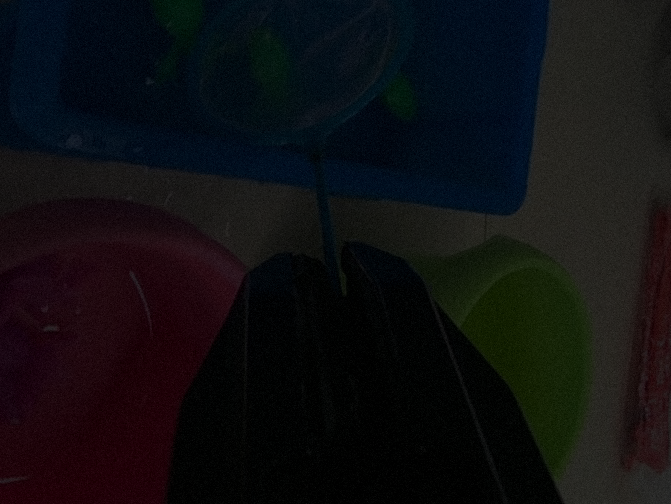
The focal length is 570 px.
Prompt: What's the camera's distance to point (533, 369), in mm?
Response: Somewhere near 281 mm.

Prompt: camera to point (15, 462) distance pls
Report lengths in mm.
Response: About 179 mm.

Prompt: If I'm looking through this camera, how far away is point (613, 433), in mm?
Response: Close to 462 mm.

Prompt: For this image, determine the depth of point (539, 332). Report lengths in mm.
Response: It's roughly 276 mm from the lens.

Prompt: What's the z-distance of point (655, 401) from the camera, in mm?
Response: About 473 mm from the camera.

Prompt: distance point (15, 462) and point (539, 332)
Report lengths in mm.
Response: I get 222 mm.

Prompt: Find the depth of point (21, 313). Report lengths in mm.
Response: Looks like 172 mm.

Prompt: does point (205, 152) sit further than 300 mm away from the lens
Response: No

